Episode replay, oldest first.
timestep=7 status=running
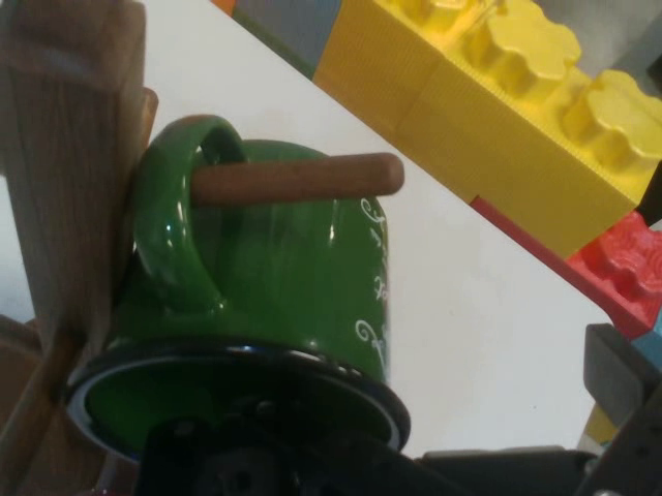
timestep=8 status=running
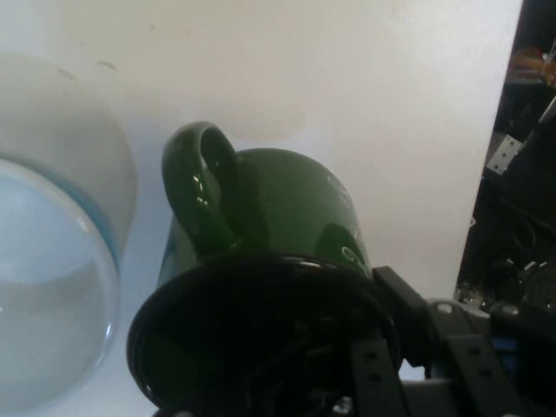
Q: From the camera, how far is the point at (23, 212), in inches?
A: 13.0
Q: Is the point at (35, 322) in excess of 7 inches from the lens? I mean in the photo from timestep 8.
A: Yes
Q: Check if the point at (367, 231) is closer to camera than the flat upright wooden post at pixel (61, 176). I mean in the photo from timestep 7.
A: No
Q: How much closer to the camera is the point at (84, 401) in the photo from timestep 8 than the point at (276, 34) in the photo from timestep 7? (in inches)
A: 20.0
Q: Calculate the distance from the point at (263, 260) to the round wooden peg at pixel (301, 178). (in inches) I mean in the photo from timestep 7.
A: 1.2
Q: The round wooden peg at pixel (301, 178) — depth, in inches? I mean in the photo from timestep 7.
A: 5.3
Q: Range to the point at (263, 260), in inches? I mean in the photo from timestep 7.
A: 6.2
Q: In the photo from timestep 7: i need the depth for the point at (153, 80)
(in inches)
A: 19.6
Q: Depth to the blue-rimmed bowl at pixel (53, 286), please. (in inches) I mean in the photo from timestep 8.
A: 13.5
